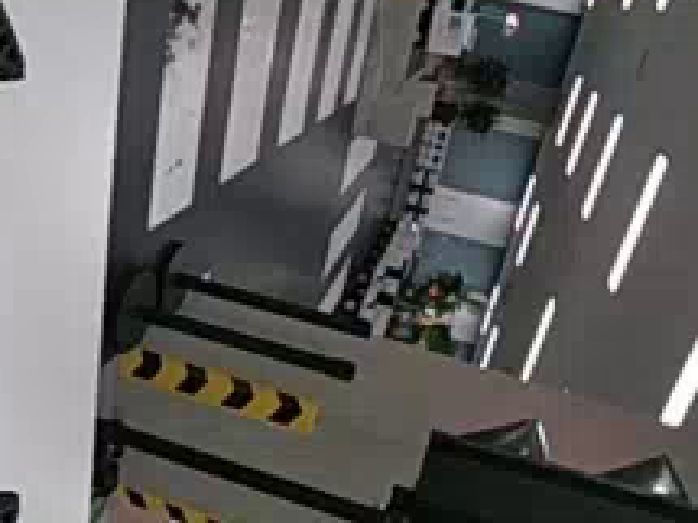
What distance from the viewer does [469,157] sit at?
16034mm

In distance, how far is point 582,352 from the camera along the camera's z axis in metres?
6.91

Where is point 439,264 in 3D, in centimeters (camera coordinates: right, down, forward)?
(208.1, 8.8, 1674.2)

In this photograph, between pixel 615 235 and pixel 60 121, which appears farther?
pixel 615 235

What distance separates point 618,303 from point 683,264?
133.5cm

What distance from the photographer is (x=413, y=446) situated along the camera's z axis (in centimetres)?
264.1

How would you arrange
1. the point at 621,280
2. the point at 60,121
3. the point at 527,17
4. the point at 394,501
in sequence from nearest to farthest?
the point at 60,121, the point at 394,501, the point at 621,280, the point at 527,17

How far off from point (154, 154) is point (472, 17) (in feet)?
24.35

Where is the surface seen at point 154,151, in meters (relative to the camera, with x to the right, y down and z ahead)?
(-0.704, -0.398, 2.501)

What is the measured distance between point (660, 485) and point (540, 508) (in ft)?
1.27

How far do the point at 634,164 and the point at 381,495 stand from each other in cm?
553.3

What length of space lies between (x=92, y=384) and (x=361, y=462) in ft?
6.81

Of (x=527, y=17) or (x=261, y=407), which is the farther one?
(x=527, y=17)

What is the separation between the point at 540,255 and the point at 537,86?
5.65m

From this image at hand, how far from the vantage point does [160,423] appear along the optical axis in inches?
109.74

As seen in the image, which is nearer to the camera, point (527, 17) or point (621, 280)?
point (621, 280)

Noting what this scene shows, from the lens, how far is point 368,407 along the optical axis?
280.1 centimetres

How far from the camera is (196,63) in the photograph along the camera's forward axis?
2643 mm

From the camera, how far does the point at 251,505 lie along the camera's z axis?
109.81 inches

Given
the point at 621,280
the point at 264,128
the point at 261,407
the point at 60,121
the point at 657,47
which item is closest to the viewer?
the point at 60,121

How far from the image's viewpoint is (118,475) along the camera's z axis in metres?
2.87

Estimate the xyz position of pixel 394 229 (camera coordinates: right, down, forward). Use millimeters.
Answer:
(808, -593, 13206)

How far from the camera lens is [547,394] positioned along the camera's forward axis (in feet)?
10.28
